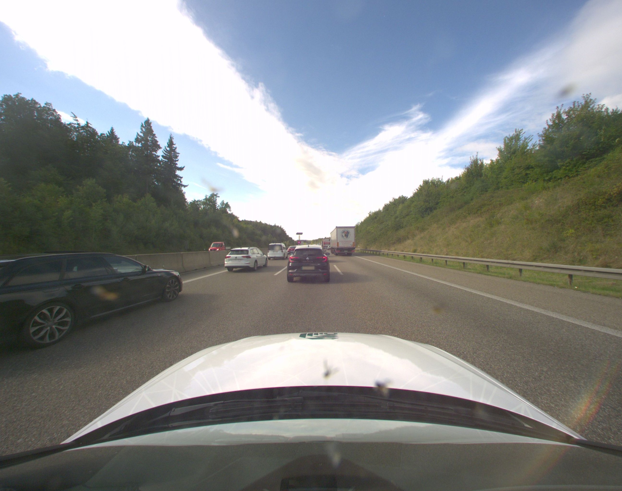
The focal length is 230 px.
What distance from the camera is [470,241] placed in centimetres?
2085

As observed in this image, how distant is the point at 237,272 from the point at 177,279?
6.60m

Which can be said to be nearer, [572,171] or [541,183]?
[572,171]

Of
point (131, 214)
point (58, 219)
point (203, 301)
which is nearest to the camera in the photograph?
point (203, 301)

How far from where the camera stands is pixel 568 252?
11.6 m

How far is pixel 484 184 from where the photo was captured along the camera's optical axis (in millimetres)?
31700

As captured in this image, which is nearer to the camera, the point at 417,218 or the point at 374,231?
the point at 417,218

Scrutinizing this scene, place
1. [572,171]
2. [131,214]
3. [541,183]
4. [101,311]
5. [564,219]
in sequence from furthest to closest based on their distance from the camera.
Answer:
[131,214] → [541,183] → [572,171] → [564,219] → [101,311]

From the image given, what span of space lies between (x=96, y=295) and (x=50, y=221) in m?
34.3

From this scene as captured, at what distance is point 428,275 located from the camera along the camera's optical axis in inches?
431

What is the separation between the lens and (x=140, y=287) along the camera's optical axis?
5.47 meters

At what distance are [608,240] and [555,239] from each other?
102 inches

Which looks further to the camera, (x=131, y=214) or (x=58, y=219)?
(x=131, y=214)

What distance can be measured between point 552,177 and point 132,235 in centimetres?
5427

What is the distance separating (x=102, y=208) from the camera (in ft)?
120

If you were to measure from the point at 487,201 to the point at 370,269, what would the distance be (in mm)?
22910

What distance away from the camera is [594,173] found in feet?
55.5

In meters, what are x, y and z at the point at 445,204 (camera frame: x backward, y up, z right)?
(-34.88, 6.21, 20.41)

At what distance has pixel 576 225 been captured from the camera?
501 inches

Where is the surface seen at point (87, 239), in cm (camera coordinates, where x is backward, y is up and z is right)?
(-3094, 71, -2906)

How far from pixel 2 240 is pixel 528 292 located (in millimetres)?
40637

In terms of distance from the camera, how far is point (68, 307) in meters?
4.08

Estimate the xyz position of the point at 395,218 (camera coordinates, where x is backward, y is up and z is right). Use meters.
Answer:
(-56.52, 6.48, 20.61)
